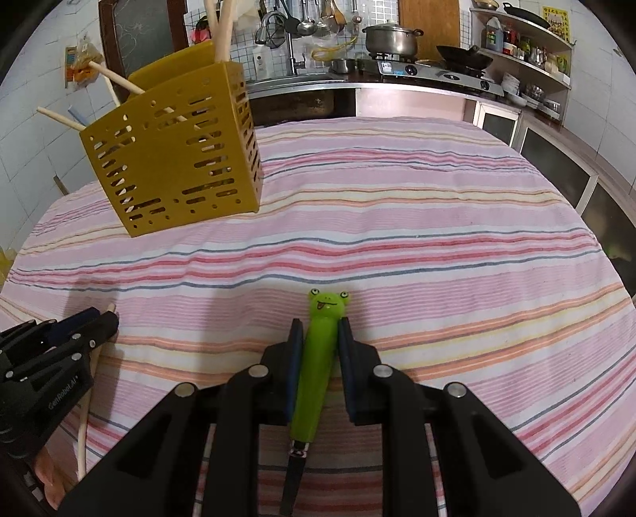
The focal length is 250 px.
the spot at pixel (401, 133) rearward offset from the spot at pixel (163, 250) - 0.111 m
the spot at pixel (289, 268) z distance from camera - 0.156 m
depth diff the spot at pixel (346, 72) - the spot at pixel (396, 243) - 0.845 m
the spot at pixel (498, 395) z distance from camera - 0.087 m
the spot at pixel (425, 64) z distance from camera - 0.845 m
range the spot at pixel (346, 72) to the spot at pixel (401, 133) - 1.089 m
